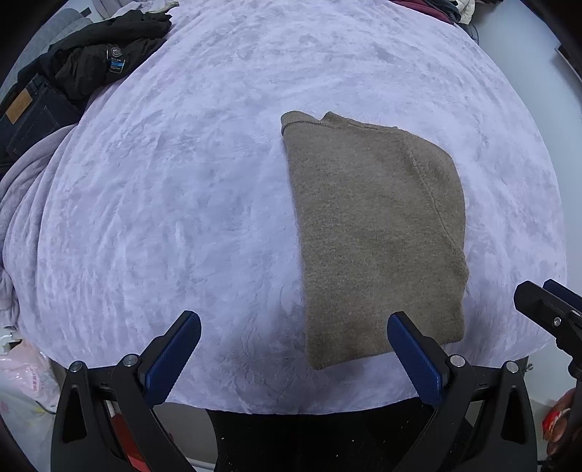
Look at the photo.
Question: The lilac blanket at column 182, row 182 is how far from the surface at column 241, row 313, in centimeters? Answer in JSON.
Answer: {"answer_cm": 22.4}

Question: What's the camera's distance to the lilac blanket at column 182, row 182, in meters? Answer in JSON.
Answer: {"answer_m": 0.322}

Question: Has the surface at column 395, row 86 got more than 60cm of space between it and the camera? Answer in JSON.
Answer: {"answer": false}

